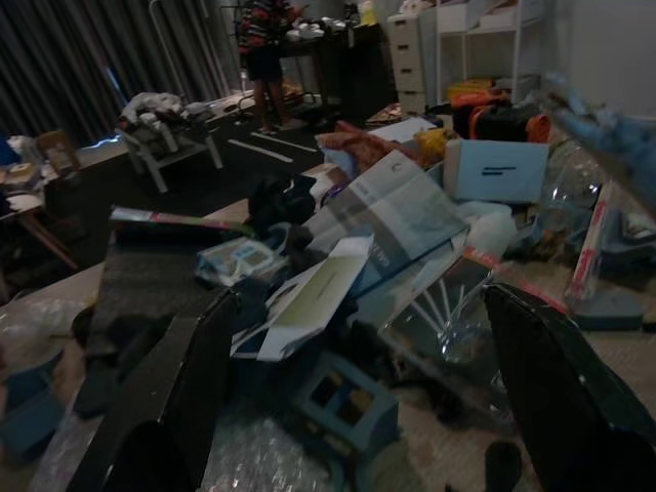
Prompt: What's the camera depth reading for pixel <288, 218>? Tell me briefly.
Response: About 21.1 inches.

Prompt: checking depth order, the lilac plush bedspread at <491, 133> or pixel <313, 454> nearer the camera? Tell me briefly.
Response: The camera can't see the lilac plush bedspread from here.

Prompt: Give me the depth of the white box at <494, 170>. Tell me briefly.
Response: Close to 19.1 inches.

